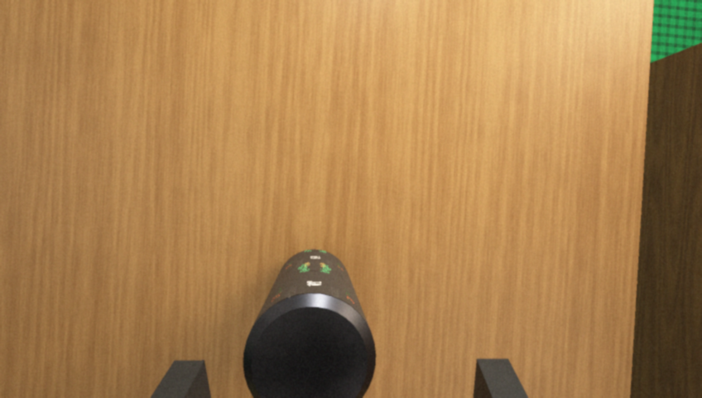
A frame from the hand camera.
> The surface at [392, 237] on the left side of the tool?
No.
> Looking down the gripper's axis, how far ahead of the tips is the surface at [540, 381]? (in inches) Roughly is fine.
5
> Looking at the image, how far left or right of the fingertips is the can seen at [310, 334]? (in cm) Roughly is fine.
1 to the left
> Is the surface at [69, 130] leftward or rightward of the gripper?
left
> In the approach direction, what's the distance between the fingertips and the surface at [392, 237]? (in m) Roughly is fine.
0.14
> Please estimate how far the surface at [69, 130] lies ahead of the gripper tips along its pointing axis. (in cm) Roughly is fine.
14
